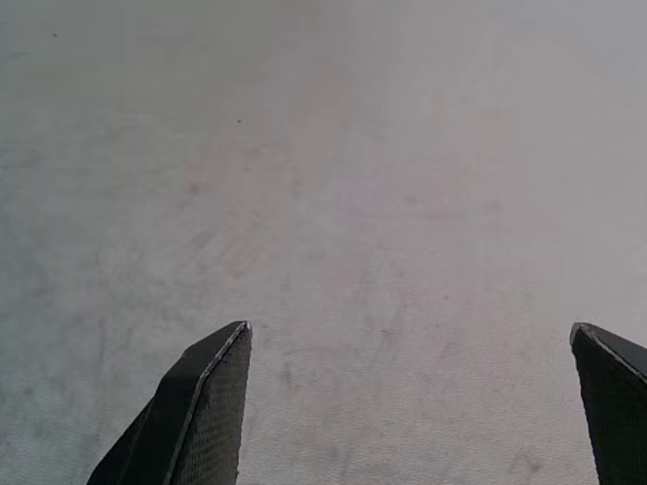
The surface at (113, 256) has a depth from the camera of 20.1 cm.
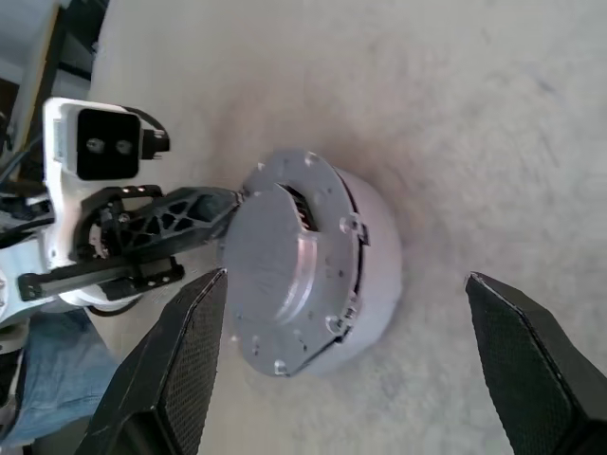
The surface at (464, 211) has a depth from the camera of 13.7 cm.
